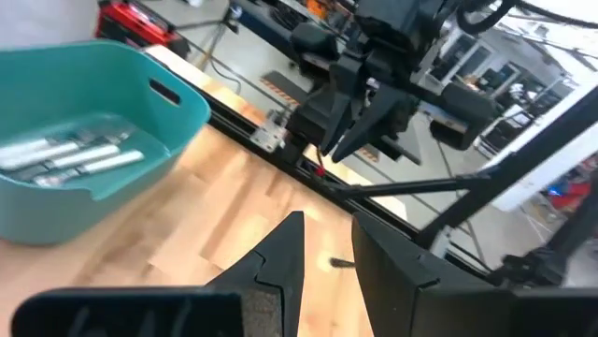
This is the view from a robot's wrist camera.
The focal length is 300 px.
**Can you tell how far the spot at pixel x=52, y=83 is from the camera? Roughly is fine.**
39 cm

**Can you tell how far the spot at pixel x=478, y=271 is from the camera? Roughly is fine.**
74 cm

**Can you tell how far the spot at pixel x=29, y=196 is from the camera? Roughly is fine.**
25 cm

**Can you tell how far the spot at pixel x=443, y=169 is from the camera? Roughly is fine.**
378 cm

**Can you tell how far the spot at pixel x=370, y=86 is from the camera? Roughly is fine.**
28 cm

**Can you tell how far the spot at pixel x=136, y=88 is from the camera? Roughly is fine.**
48 cm

